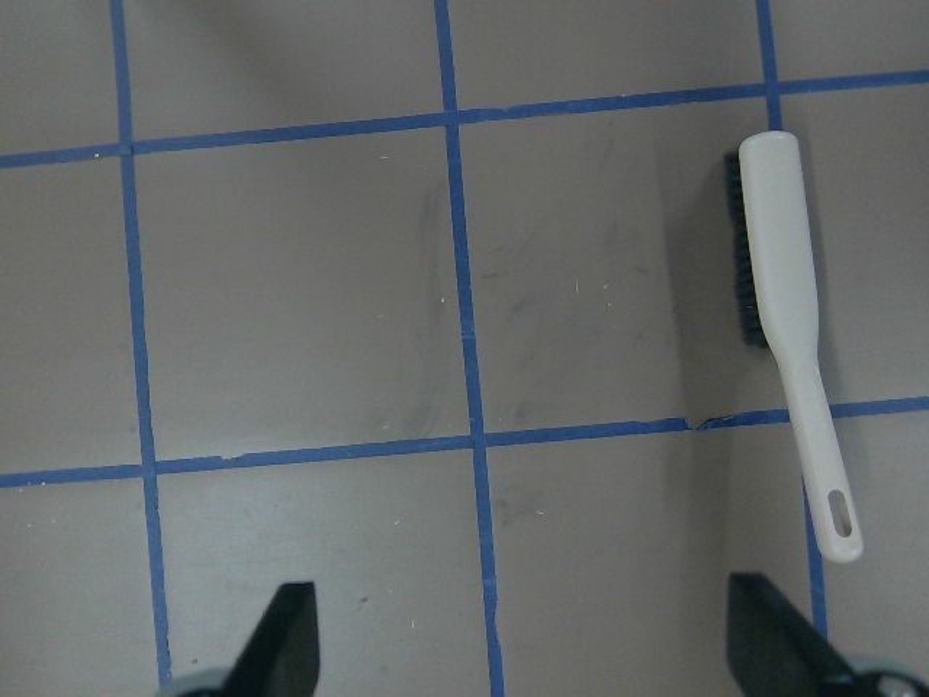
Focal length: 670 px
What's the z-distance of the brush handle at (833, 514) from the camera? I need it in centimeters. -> 41.5
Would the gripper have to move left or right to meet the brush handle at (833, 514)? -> right
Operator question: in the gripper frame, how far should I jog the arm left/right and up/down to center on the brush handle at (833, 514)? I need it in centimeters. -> 21.2 to the right / 7.0 down
